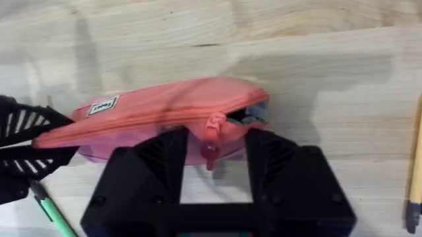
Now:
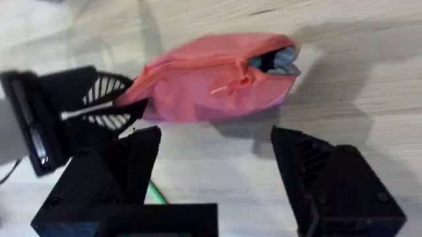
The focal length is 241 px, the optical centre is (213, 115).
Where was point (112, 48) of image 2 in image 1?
[37, 62]
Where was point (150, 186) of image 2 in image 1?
[70, 226]
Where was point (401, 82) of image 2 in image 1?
[334, 128]
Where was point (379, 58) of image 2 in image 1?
[315, 104]
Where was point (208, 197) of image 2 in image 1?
out of view
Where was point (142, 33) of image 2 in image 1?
[74, 50]
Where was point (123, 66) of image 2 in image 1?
[48, 84]
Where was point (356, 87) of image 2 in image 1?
[293, 129]
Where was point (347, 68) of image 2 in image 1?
[286, 110]
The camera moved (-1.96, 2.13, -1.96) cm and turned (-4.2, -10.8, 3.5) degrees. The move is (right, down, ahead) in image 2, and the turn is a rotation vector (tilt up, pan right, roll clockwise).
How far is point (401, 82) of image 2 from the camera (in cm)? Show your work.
Match in image 1: (334, 128)
Lens distortion: small
Corrected for the turn = (334, 128) rotated by (4.2, 10.8, -3.5) degrees = (398, 101)
Parallax in y = 101 - 82 = 19 px
Pixels from centre = 101 - 115 = -14 px
Depth = (focal length * move down - pixels from centre * move ahead) / parallax = (241 * 2.13 - (-14) * (-1.96)) / 19 = (513.33 - 27.44) / 19 = 485.89 / 19 = 25.6 cm
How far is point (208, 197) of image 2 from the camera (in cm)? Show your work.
Match in image 1: out of view, so can't triangulate
Estimated depth ≈ 36.0 cm
